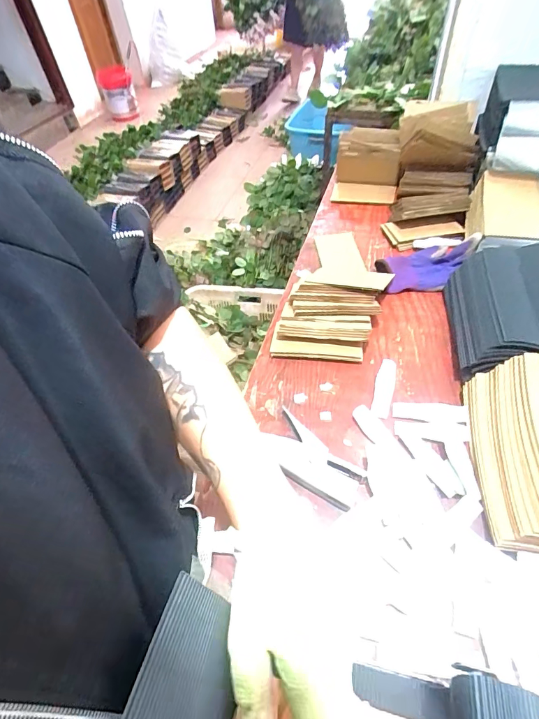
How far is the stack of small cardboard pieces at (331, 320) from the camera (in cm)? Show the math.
Endpoints: (280, 316), (371, 331)
Actual size: about 15.1 cm
Apparent size = sqrt((371 - 280)^2 + (331 - 316)^2) = 92 px
Focal length: about 390 px
Depth = focal length * actual size / apparent size = 390 * 15.1 / 92 = 64.0 cm
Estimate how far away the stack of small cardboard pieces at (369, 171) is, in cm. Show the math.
Endpoints: (363, 128), (363, 204)
Actual size: about 18.4 cm
Apparent size = 204 - 128 = 76 px
Depth = focal length * actual size / apparent size = 390 * 18.4 / 76 = 94.4 cm
